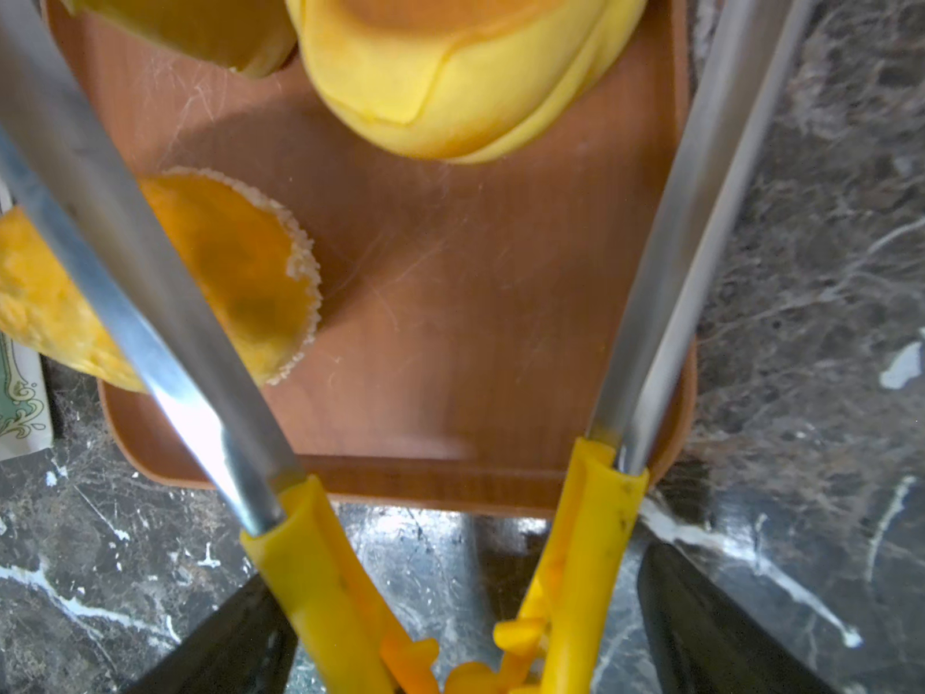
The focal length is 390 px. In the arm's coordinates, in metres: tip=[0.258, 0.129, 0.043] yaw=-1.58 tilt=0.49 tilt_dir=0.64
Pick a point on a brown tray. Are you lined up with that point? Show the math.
Brown tray: pixel (464, 302)
Where the gripper would land: (503, 516)
Gap right in the image ≈ -0.015 m
Gap up in the image ≈ 0.061 m
Image right, in the arm's axes = (cos(yaw), sin(yaw)) = (cos(-1.58), sin(-1.58)) = (-0.009, -1.000)
Image up, in the arm's axes = (-sin(yaw), cos(yaw)) = (1.000, -0.009)
Move = gap right × image right + gap up × image up = -0.015 × (-0.009, -1.000) + 0.061 × (1.000, -0.009) = (0.061, 0.014) m
New position = tip + move = (0.258, 0.129) + (0.061, 0.014) = (0.319, 0.143) m
Distance to move = √(0.061² + 0.014²) = 0.063 m
Lined up (within 0.02 m)? 0.063 ≥ 0.02, so no
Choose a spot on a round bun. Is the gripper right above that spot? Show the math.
Round bun: pixel (450, 79)
Where the gripper would land: (503, 516)
Gap right in the image ≈ -0.001 m
Gap up in the image ≈ 0.098 m
Image right, in the arm's axes = (cos(yaw), sin(yaw)) = (cos(-1.58), sin(-1.58)) = (-0.009, -1.000)
Image up, in the arm's axes = (-sin(yaw), cos(yaw)) = (1.000, -0.009)
Move = gap right × image right + gap up × image up = -0.001 × (-0.009, -1.000) + 0.098 × (1.000, -0.009) = (0.098, 0.000) m
New position = tip + move = (0.258, 0.129) + (0.098, 0.000) = (0.356, 0.129) m
Distance to move = √(0.098² + 0.000²) = 0.098 m
Lined up (within 0.02 m)? 0.098 ≥ 0.02, so no
